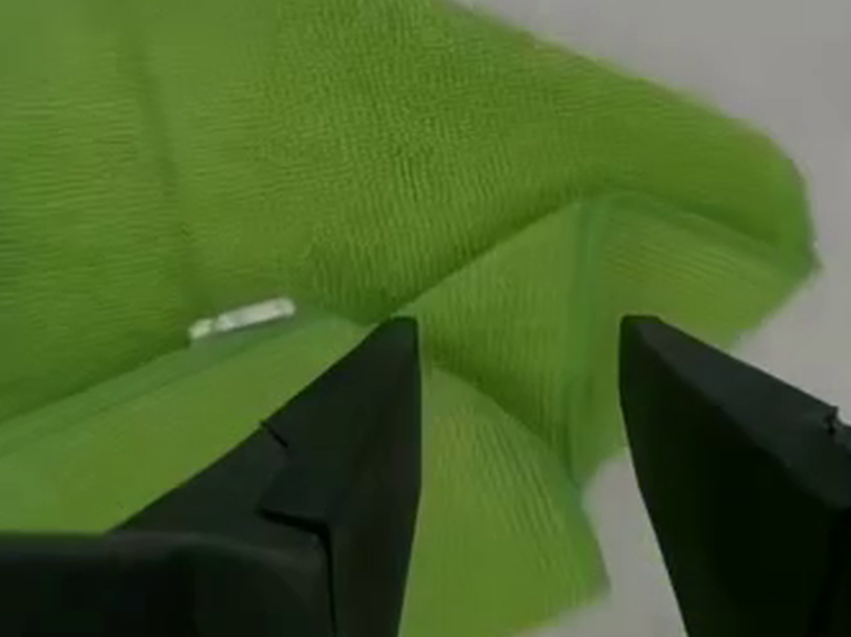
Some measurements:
To retreat from the cloth at (34,116), should a gripper at the image's centre head left or right in the picture?
=> Right
Suppose someone nudged the small white tag at (268,312) closer to the gripper. In the camera's view, would it shift right or left?
=> Right
